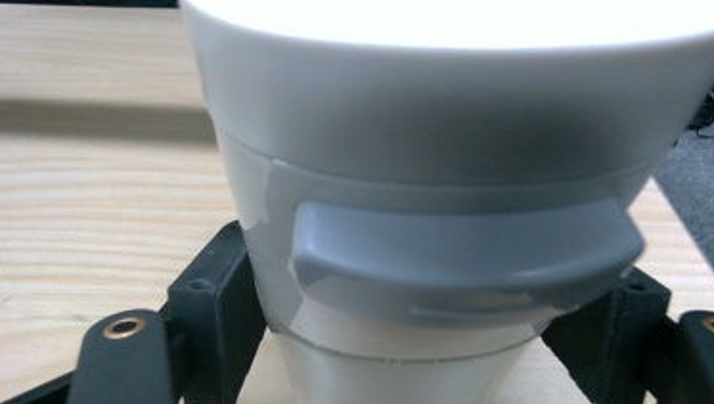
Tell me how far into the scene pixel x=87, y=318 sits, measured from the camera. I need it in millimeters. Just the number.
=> 144
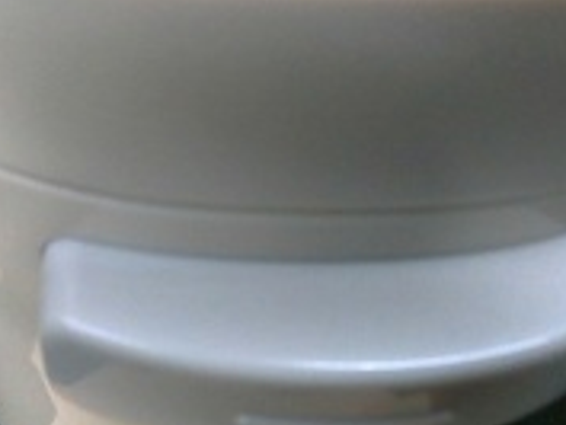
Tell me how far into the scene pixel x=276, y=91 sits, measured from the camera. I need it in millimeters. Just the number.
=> 43
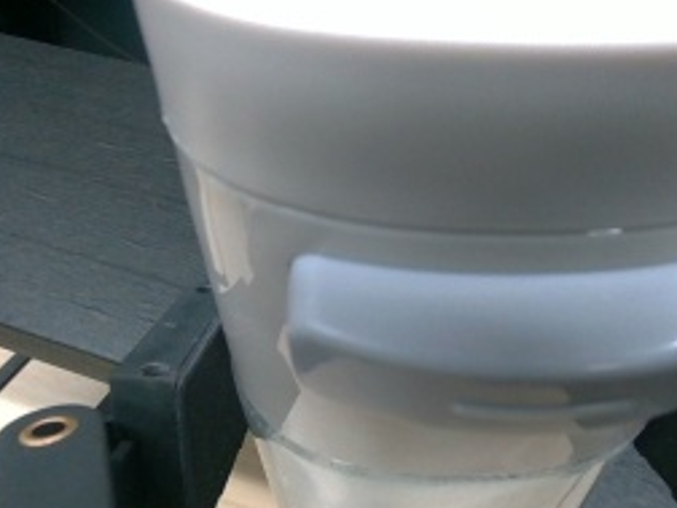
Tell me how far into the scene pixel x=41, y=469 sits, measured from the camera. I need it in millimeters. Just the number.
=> 60
